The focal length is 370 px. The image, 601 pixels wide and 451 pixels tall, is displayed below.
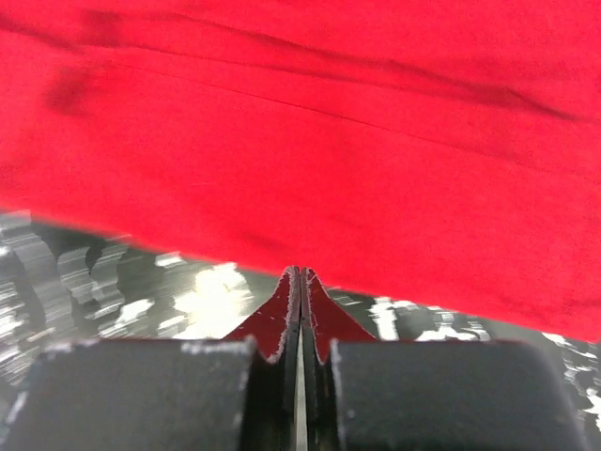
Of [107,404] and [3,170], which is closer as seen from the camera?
[107,404]

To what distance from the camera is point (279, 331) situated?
88 millimetres

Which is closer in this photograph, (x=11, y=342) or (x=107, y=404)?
(x=107, y=404)

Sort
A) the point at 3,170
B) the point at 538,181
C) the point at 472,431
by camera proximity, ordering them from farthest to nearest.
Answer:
the point at 3,170 → the point at 538,181 → the point at 472,431

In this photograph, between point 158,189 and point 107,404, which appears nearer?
point 107,404

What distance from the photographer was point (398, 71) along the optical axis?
0.24m

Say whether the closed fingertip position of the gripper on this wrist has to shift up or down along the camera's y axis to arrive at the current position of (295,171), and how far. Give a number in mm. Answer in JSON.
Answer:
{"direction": "up", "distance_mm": 58}

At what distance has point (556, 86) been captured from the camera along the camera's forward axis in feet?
0.76

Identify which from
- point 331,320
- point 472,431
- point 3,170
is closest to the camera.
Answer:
point 472,431

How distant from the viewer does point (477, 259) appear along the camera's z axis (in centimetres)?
24.5

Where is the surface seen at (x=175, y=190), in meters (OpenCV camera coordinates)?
(-0.089, -0.027, 0.254)

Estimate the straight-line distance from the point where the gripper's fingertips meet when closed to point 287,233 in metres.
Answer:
0.11

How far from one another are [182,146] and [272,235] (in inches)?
3.37

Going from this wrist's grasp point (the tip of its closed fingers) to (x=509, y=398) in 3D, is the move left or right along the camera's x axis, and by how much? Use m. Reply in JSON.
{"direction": "right", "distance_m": 0.019}

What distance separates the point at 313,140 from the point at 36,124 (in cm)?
19.5

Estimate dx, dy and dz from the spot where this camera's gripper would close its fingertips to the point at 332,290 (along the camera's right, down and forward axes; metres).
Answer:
(0.022, 0.023, 0.107)

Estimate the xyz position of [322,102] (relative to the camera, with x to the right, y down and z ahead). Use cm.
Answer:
(1.2, -8.3, 24.0)

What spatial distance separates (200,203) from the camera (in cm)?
25.4

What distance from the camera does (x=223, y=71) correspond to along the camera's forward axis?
0.24 metres

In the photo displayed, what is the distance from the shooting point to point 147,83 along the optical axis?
24.5 centimetres

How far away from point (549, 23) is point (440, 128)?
0.09 metres

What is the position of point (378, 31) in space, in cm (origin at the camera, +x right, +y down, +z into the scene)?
(4.8, -12.7, 23.4)

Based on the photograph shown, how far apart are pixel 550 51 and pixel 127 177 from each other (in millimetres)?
290

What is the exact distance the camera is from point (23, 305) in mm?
276

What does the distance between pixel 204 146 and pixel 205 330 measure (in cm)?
13.0

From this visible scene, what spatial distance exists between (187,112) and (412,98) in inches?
5.84

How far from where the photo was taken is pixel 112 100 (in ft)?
0.82
